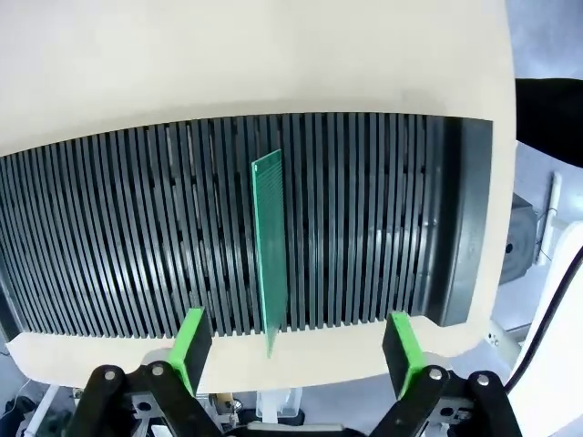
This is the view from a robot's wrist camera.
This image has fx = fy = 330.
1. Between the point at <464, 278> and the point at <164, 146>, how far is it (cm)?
25.6 cm
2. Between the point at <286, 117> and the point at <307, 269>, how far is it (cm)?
11.7 cm
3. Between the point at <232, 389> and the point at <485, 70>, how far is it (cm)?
40.5 cm
